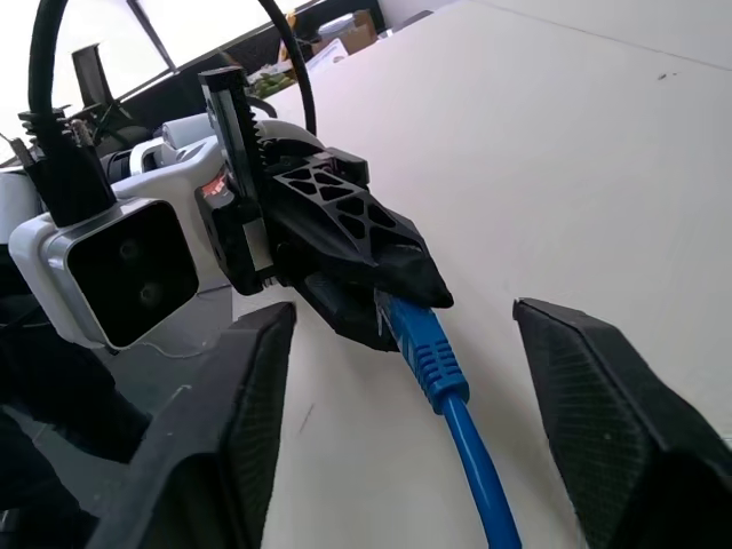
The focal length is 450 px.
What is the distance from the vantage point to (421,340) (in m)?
0.114

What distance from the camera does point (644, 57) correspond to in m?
0.347

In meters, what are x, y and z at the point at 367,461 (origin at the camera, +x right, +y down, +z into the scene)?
(0.003, 0.087, 0.210)

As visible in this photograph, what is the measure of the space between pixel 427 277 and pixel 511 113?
1.004 ft

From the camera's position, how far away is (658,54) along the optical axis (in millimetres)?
342

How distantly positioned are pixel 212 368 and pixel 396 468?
15.7 centimetres

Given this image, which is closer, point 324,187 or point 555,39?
point 324,187

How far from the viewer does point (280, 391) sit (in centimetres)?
8.6

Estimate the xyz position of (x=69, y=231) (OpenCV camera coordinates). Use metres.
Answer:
(-0.094, -0.014, 0.144)

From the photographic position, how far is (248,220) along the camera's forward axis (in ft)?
0.514

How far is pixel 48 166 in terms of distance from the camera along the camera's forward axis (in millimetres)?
138

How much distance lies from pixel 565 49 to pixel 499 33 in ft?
0.375

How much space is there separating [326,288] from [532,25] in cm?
46.7

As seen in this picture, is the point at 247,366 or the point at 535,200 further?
the point at 535,200

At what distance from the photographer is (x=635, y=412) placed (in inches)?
2.38

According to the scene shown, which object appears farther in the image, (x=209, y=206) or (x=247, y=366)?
(x=209, y=206)

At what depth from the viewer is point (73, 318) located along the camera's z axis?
15.0cm
